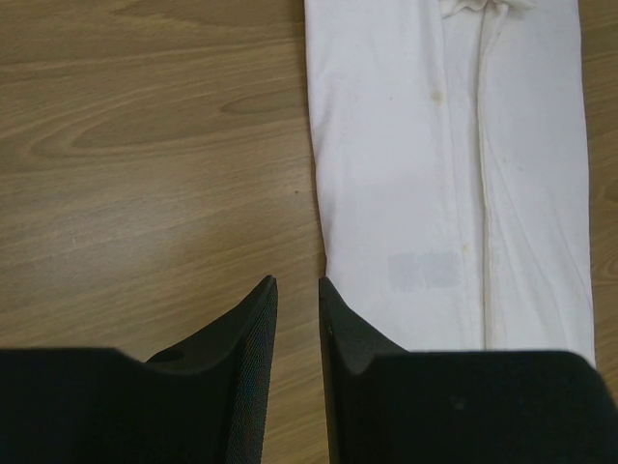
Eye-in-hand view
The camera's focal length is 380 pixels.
how far past pixel column 161, row 256 is pixel column 436, row 339, depth-wise
Answer:
approx. 48 millimeters
Find which of pixel column 103, row 306 and pixel column 479, row 55 lies farther from the camera.
Answer:
pixel column 479, row 55
Find the depth of pixel column 506, row 25.
Answer:
approx. 316 millimeters
Estimate the camera's range to pixel column 371, row 145.
Answer:
approx. 280 millimeters
i need the depth for pixel column 304, row 263
Answer:
approx. 276 millimeters
how far is it pixel column 161, row 256 to pixel column 436, row 339
Answer:
approx. 216 millimeters
